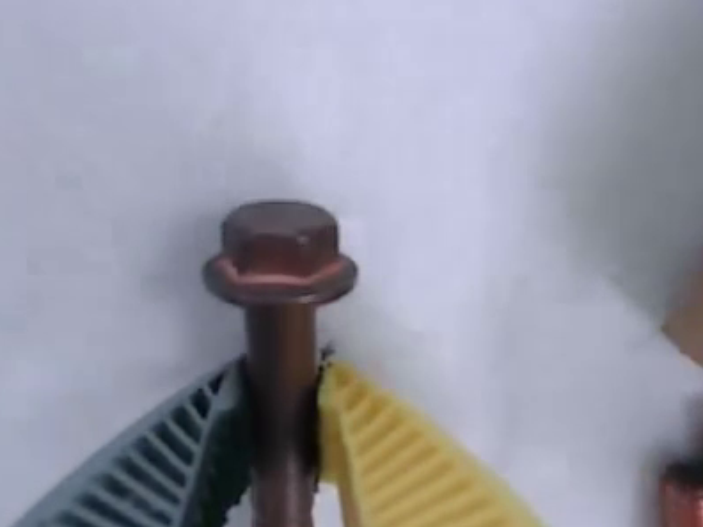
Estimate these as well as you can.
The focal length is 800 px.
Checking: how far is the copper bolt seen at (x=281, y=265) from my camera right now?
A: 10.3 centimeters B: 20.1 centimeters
A

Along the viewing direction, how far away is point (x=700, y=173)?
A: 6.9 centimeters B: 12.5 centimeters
B

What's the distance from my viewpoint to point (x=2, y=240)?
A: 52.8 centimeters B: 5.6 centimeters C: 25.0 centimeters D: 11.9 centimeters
D

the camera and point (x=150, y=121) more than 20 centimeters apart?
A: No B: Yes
A

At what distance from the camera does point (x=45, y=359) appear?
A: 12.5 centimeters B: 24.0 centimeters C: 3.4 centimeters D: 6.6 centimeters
A

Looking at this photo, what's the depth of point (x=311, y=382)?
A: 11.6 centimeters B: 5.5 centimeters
A

